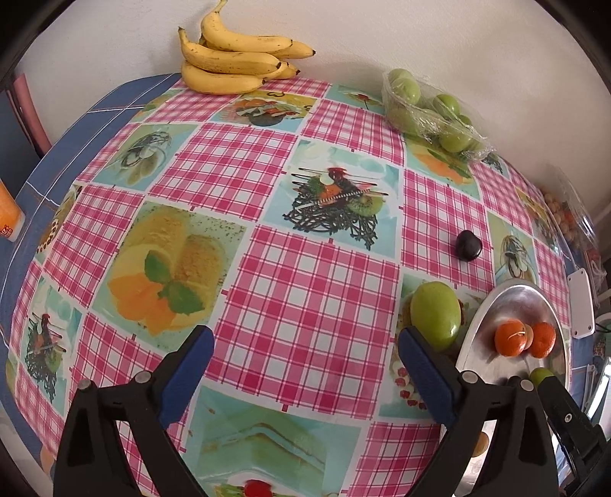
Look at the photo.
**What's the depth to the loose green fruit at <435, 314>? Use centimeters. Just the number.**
13.7

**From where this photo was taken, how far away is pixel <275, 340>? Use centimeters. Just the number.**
15.2

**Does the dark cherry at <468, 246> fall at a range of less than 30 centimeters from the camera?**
yes

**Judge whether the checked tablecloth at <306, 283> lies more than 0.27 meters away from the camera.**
no

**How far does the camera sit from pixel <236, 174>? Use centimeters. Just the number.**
20.6

